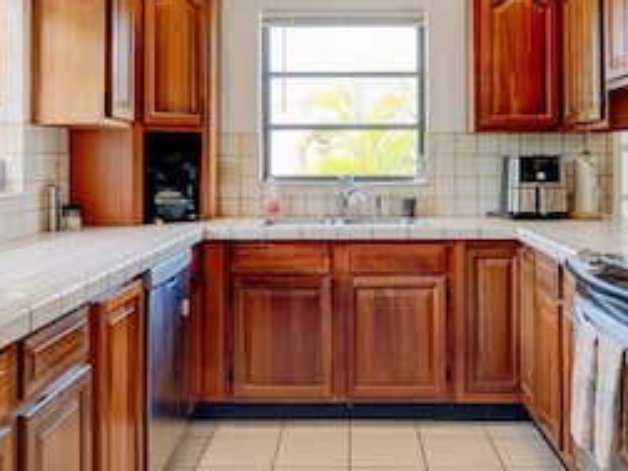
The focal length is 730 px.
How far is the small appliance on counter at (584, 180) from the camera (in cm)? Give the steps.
Opposite edges: (582, 150), (586, 218)
True span ≈ 34.2 cm
Apparent span = √((586 - 582)² + (218 - 150)²) = 68 px
Depth = focal length · true span / apparent span = 730 · 34.2 / 68 = 367.1 cm
